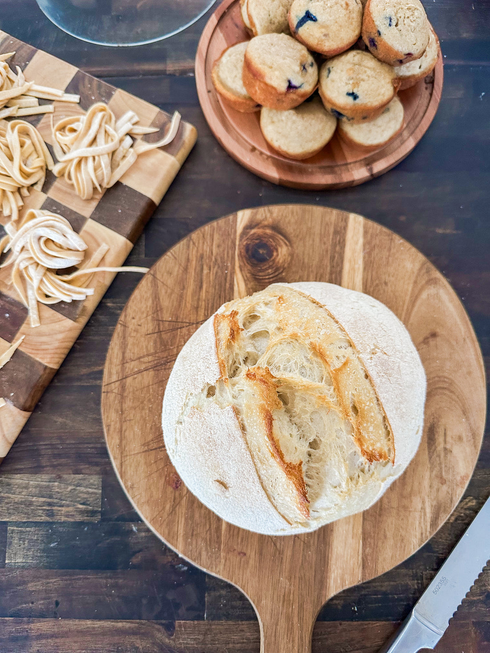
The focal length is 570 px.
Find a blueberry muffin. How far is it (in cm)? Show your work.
Location: (356, 85)
Edge pixels: (319, 85), (397, 87)
Apparent span = sqrt((397 - 319)**2 + (87 - 85)**2) = 78 px
Physical span ~ 7.0 cm
Distance = focal length * physical span / apparent span = 570 * 7.0 / 78 = 51.2 cm
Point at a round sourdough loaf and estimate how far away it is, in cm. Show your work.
Location: (295, 407)
Edge pixels: (180, 474), (411, 341)
Apparent span = sqrt((411 - 180)**2 + (474 - 341)**2) = 267 px
Physical span ~ 21.4 cm
Distance = focal length * physical span / apparent span = 570 * 21.4 / 267 = 45.7 cm
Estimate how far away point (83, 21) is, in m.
0.58
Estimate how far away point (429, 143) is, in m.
0.61
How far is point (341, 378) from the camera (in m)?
0.44
